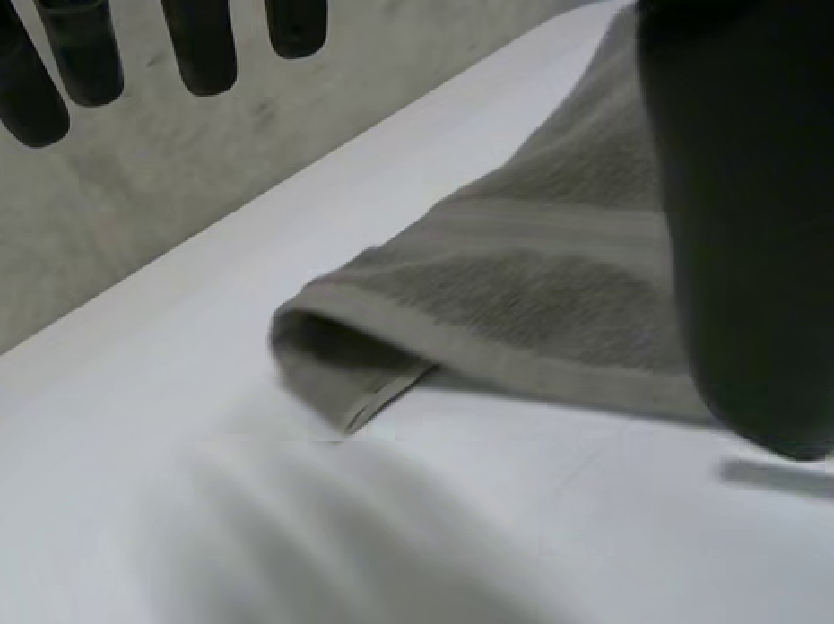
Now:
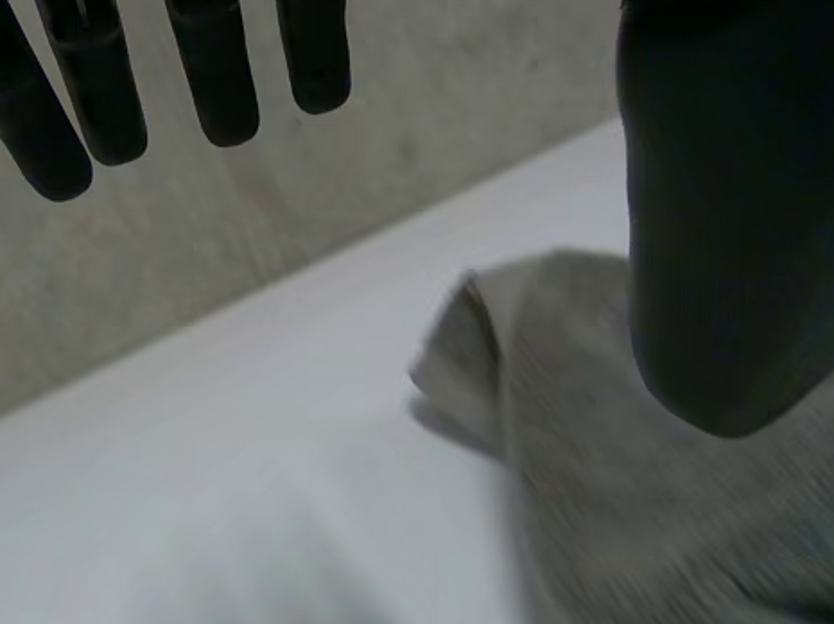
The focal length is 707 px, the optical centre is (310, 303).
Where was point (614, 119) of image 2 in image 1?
[483, 60]
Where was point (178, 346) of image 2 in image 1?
[19, 360]
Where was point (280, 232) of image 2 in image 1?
[129, 216]
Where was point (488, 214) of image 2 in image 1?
[355, 173]
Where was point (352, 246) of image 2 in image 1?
[214, 224]
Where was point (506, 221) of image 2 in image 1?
[373, 179]
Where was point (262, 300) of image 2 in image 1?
[114, 295]
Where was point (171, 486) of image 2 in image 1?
out of view
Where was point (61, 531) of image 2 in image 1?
out of view
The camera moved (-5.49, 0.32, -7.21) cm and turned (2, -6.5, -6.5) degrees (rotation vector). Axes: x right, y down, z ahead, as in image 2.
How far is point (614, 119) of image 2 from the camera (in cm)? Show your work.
In image 1: (483, 60)
Lens distortion: small
Corrected for the turn = (483, 60) rotated by (-2, 6.5, 6.5) degrees = (594, 105)
Shift in x = 594 - 614 = -20 px
Pixels from centre = 594 - 310 = 284 px
Depth = (focal length × move right - pixels from centre × move ahead) / shift = (707 × (-5.49) - 284 × (-7.21)) / (-20) = (-3881.43 - (-2047.64)) / (-20) = -1833.79 / (-20) = 91.7 cm
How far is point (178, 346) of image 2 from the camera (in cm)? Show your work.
In image 1: (19, 360)
Lens distortion: small
Corrected for the turn = (19, 360) rotated by (-2, 6.5, 6.5) degrees = (103, 354)
Shift in x = 103 - 178 = -75 px
Pixels from centre = 103 - 310 = -207 px
Depth = (focal length × move right - pixels from centre × move ahead) / shift = (707 × (-5.49) - (-207) × (-7.21)) / (-75) = (-3881.43 - 1492.47) / (-75) = -5373.9 / (-75) = 71.7 cm
